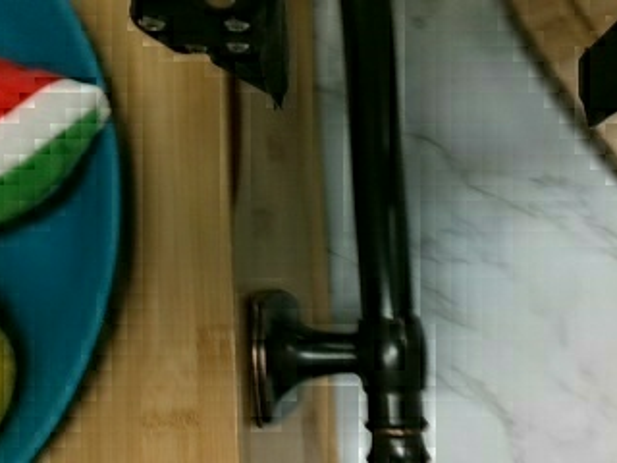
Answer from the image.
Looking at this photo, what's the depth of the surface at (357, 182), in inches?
About 9.3 in

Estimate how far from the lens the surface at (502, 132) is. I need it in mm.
About 307 mm

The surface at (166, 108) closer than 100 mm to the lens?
No

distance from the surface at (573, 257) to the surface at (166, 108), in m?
About 0.206 m

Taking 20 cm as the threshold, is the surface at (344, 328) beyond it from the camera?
Yes

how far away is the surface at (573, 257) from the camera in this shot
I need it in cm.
About 29.4 cm

